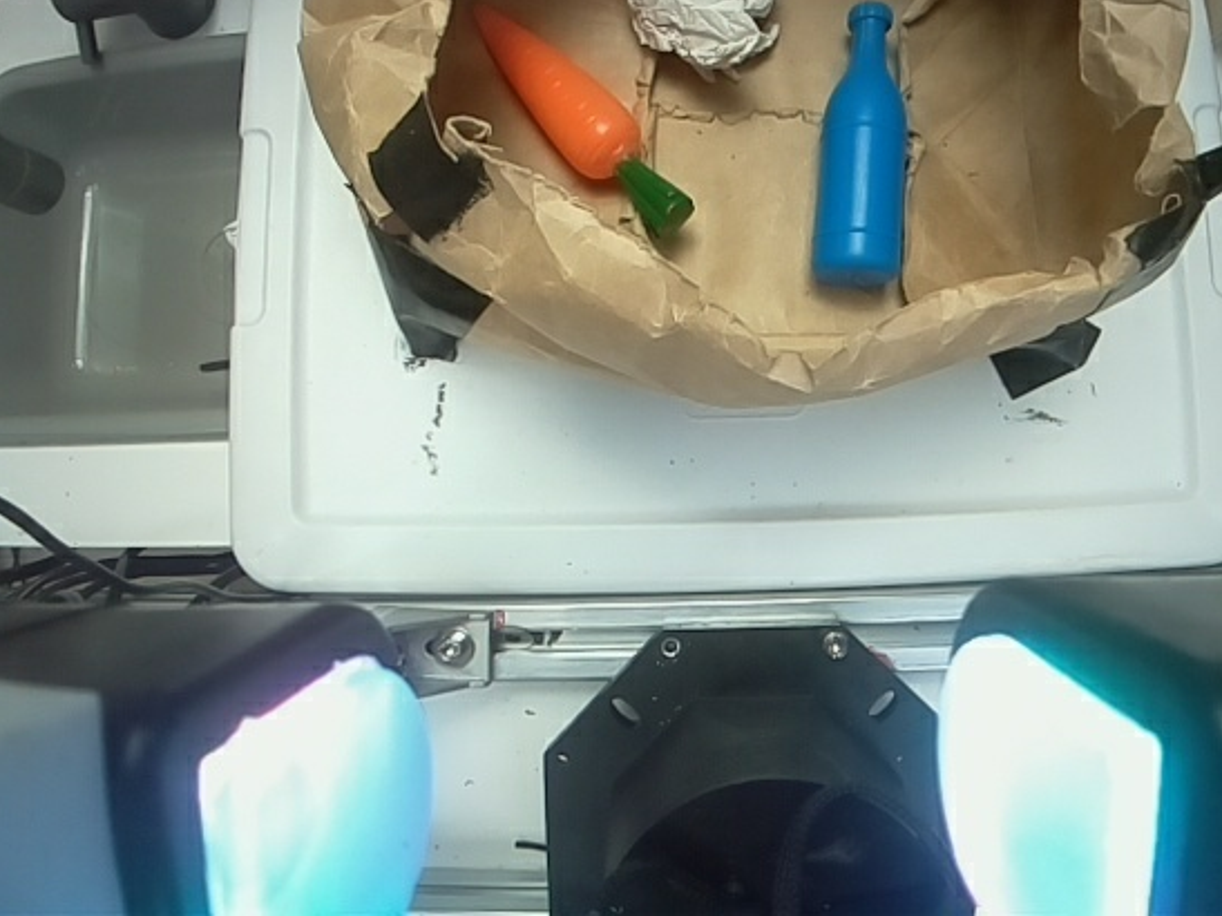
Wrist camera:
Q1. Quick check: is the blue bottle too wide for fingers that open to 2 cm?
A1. yes

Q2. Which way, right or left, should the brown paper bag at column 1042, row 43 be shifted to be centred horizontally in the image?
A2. left

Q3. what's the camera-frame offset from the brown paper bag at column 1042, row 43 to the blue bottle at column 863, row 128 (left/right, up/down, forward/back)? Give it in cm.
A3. 8 cm to the left; 4 cm down; 1 cm back

